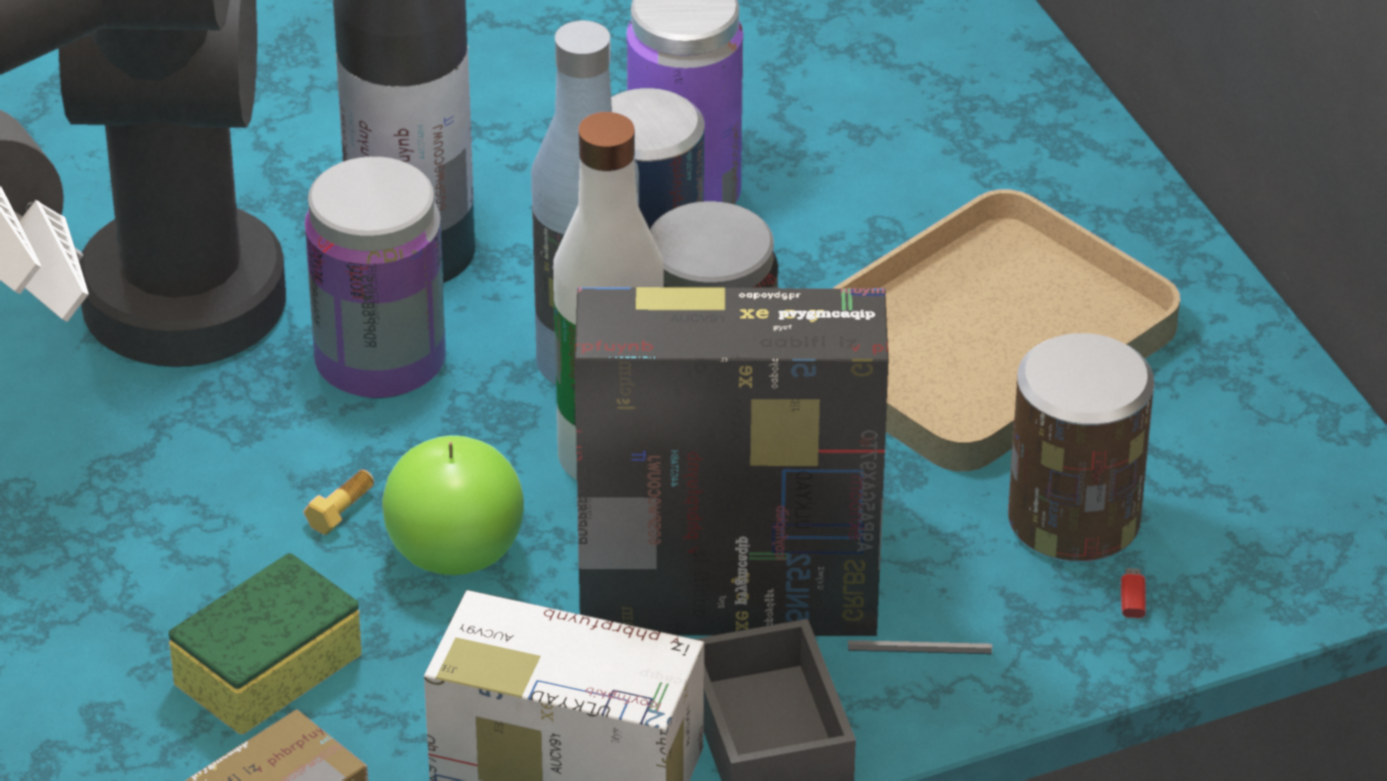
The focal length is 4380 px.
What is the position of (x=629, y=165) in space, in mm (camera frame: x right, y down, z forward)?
(-34, -120, 2339)

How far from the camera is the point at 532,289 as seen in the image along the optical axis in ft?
8.50

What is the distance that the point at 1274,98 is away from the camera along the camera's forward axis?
2.64m

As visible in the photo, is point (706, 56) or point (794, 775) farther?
point (706, 56)

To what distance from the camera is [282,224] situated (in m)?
2.64

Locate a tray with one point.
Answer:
[995, 313]

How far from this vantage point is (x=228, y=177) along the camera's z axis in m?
2.50

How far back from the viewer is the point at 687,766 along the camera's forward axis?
227.6 centimetres

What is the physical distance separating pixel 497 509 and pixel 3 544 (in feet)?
0.93

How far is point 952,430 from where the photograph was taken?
249.4 centimetres

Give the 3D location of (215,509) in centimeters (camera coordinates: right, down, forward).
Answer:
(-26.7, 6.7, 244.6)

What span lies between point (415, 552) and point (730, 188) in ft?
1.23

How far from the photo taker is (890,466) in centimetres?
247.6

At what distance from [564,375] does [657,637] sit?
0.22 m

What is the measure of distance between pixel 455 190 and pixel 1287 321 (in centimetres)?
49.4

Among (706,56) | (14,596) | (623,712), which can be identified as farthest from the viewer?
(706,56)

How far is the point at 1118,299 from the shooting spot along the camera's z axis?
258.2 cm

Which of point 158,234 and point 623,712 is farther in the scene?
point 158,234
